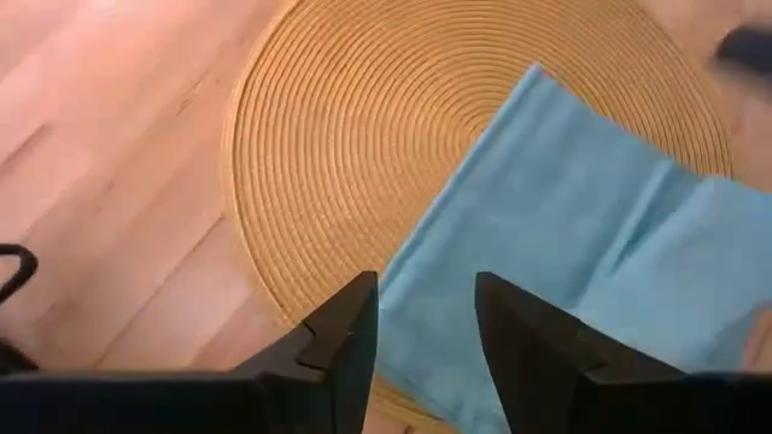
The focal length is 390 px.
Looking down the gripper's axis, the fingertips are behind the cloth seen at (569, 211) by 15.3 centimeters.
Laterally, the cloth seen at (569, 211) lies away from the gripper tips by 11.1 centimeters to the right.
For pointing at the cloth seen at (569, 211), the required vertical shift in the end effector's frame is down.
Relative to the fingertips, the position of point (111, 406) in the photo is lower.
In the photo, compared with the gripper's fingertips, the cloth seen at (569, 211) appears higher.
